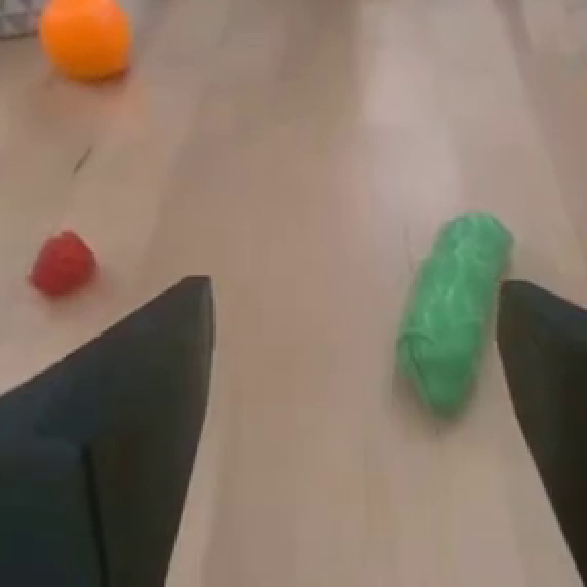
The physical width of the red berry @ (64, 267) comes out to 3 cm.
